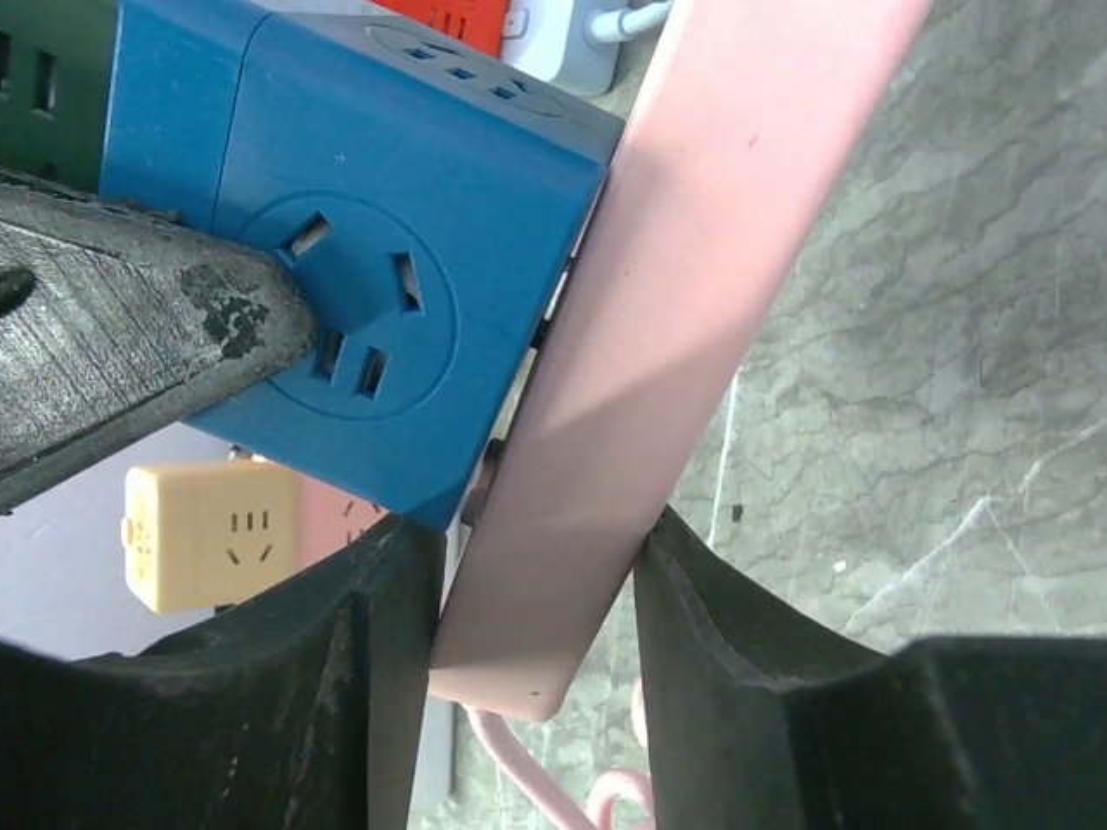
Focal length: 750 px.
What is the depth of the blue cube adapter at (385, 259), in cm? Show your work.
Real size ≈ 5.9 cm
Edge pixels: (106, 138), (537, 325)
Size in pixels = √((537 - 106)² + (325 - 138)²) = 470 px
Distance from the camera = focal length × real size / size in pixels = 750 × 5.9 / 470 = 9.4 cm
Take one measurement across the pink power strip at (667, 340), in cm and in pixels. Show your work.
Real size ≈ 2.6 cm
Edge pixels: (566, 287), (732, 374)
Size in pixels = √((732 - 566)² + (374 - 287)²) = 187 px
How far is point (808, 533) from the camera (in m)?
0.22
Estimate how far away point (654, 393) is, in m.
0.11
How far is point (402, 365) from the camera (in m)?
0.10
